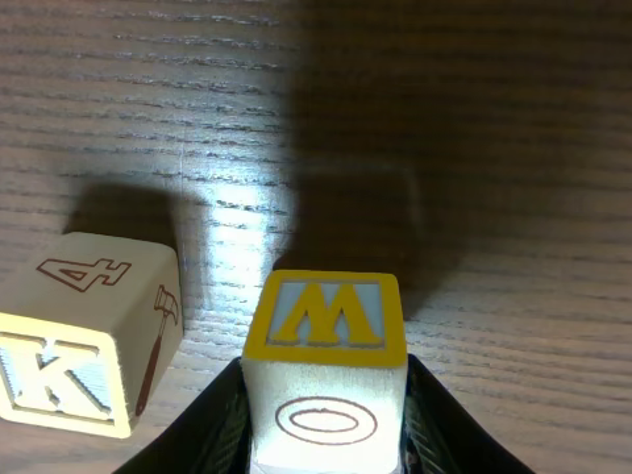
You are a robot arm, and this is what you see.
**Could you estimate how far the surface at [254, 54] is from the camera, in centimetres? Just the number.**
7.9

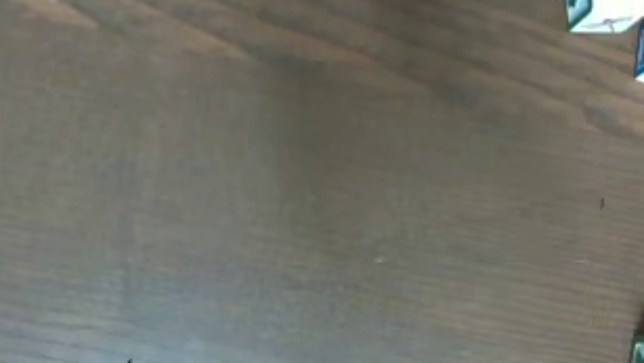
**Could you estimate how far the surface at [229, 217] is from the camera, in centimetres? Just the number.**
30.9

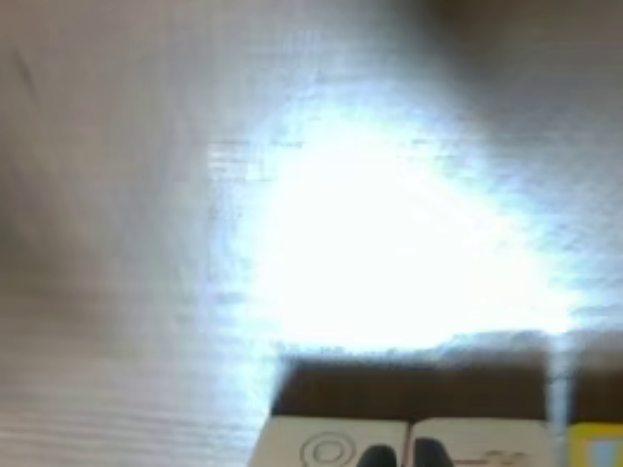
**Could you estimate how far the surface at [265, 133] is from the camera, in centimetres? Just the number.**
13.9

